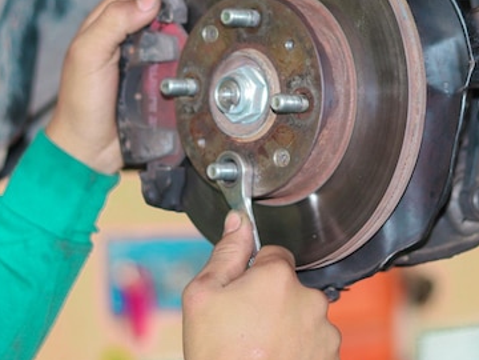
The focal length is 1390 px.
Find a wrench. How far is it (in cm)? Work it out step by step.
Pixel: (236, 188)
Endpoints: (224, 152), (254, 259)
Apparent size = √((254 − 224)² + (259 − 152)²) = 111 px
Real size ≈ 7.3 cm
Depth = focal length × real size ÷ apparent size = 1390 × 7.3 ÷ 111 = 91.4 cm
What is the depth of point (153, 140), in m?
1.038
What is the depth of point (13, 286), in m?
1.161
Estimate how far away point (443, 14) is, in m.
0.904
